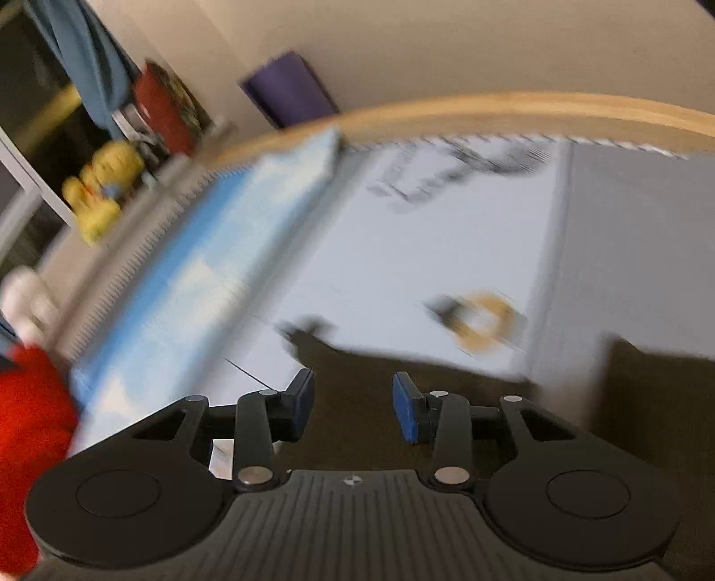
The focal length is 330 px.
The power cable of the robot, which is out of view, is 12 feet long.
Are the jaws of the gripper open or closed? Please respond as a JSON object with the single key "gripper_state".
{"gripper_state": "open"}
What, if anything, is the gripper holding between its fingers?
The gripper is not holding anything between its fingers.
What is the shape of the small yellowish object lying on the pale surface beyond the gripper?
A ring
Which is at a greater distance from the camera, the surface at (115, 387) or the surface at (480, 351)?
surface at (115, 387)
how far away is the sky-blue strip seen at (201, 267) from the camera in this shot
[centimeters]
59.9
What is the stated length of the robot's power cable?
12 feet
